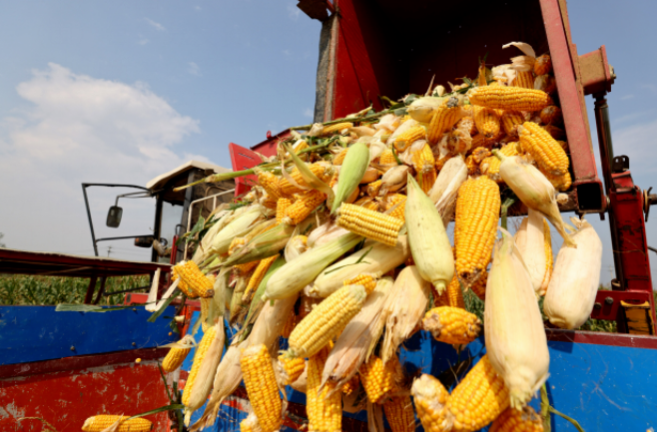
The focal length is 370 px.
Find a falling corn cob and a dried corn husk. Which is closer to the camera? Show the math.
Falling corn cob: at (475, 225), depth ≈ 61.0 cm
Dried corn husk: at (514, 324), depth ≈ 48.2 cm
Comparison: 48.2 < 61.0
Closer: dried corn husk
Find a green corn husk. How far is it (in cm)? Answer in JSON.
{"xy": [428, 238], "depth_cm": 59.0}
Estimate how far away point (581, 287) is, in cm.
55.3
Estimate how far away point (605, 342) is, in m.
0.557
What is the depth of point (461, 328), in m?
0.518
